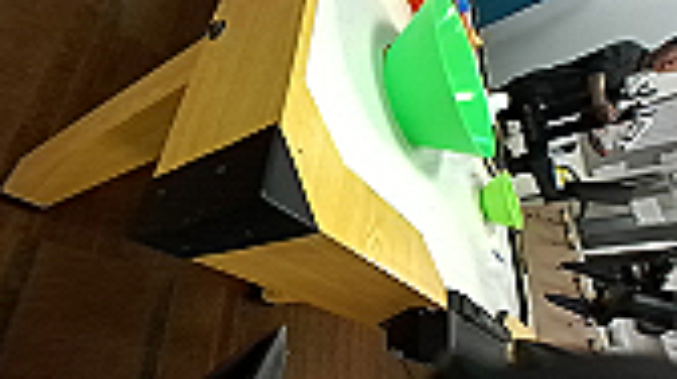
Input: which of the point at (x=296, y=344) and the point at (x=348, y=135) does the camera see from farther away
Output: point at (x=296, y=344)
Input: Give me the range from the camera to the point at (x=570, y=90). Measure in feet. Digits only.
Output: 7.8
Input: How far does the camera sit from the point at (x=288, y=114), in feet? Digits only.
Output: 0.7
Input: Estimate the camera's range to the point at (x=586, y=86). Measure in feet. Digits only.
Output: 7.6
